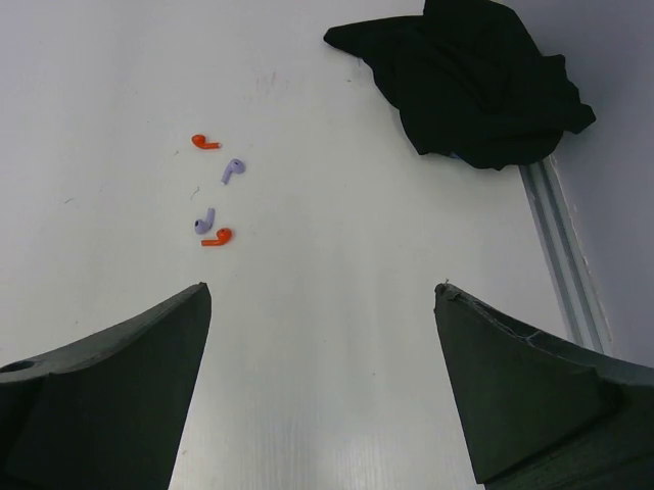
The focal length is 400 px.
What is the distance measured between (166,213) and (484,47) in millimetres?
376

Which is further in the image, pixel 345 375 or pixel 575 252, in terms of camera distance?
pixel 575 252

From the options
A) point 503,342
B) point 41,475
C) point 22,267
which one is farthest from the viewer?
point 22,267

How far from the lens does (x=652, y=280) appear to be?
0.363 meters

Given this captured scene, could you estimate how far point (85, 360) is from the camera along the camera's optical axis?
0.078 metres

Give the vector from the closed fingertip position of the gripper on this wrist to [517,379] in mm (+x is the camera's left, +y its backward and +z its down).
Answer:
(-43, 63, 12)

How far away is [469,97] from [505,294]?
0.669ft

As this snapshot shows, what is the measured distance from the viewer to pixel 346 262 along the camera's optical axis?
1.331 feet

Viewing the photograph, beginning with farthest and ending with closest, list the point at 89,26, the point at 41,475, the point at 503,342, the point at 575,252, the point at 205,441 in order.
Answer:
1. the point at 89,26
2. the point at 575,252
3. the point at 205,441
4. the point at 503,342
5. the point at 41,475

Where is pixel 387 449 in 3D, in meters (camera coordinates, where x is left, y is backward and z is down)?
(-0.053, -0.345, 0.177)

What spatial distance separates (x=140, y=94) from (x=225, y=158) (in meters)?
0.144

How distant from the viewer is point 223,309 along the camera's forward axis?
15.19 inches

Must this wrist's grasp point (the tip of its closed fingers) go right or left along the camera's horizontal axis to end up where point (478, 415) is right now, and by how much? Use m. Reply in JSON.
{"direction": "right", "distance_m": 0.043}

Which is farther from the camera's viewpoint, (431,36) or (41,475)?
(431,36)

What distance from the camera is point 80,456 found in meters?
0.072

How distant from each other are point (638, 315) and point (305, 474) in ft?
1.136

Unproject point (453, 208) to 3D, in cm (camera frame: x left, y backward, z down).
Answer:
(-13.7, -43.1, -4.1)

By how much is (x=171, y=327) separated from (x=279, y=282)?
0.286 metres

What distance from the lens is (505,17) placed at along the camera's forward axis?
16.99 inches

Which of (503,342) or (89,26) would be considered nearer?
(503,342)

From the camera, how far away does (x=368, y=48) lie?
0.449 meters

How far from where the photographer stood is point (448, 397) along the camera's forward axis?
36.1 centimetres

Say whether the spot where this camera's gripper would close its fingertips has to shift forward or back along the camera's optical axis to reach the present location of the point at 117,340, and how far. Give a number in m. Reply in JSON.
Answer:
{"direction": "back", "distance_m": 0.059}

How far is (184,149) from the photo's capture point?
1.483ft

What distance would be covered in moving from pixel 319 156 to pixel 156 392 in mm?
378

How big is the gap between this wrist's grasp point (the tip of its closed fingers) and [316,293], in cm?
24.6

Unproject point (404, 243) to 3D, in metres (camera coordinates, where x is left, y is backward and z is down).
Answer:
(-0.080, -0.415, -0.003)
